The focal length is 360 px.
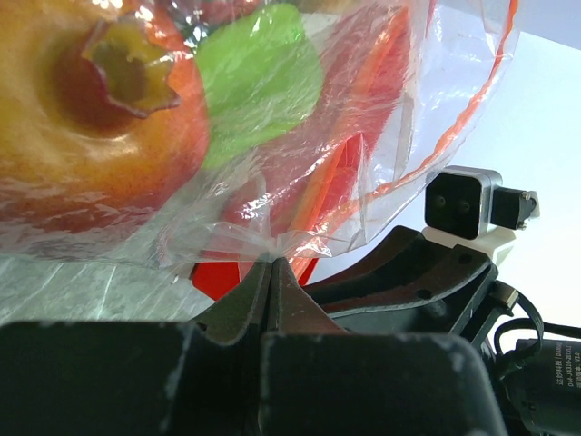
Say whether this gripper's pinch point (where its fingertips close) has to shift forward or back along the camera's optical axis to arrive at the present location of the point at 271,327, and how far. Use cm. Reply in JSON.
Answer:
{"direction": "back", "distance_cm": 6.8}

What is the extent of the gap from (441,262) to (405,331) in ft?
0.140

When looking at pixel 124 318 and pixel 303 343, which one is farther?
pixel 124 318

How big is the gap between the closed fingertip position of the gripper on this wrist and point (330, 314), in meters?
0.035

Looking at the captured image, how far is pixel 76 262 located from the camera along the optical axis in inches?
7.66

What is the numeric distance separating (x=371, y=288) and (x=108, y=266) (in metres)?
0.163

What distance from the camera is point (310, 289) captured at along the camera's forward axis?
18.6 cm

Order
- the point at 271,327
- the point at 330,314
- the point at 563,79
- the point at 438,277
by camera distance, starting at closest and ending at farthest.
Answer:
the point at 271,327, the point at 330,314, the point at 438,277, the point at 563,79

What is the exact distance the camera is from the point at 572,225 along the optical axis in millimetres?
669

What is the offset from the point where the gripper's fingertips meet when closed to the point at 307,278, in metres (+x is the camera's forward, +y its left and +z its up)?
(0.423, -0.035, -0.076)

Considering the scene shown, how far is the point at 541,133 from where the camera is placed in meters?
0.685

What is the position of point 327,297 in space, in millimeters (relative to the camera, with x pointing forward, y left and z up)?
(184, -20, -40)

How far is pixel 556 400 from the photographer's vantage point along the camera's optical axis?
201mm

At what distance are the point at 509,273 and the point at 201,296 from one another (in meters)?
0.607

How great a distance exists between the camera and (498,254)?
0.208 metres

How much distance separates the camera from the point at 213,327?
0.245 ft

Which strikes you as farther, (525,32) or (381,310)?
(525,32)

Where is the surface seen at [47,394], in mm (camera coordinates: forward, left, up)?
(29, 20, -15)

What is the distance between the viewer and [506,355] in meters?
0.225

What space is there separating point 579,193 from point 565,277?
16.1 cm

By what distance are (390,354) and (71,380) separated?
2.8 centimetres

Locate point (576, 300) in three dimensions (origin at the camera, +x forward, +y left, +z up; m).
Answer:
(0.664, -0.542, -0.151)

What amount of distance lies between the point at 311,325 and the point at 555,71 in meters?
0.852

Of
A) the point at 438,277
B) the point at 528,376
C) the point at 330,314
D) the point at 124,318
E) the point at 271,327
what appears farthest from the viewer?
the point at 124,318

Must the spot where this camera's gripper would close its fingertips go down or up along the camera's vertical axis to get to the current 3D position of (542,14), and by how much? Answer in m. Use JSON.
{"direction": "up", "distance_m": 0.396}

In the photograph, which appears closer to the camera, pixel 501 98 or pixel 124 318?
pixel 124 318

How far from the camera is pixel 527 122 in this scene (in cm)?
69.1
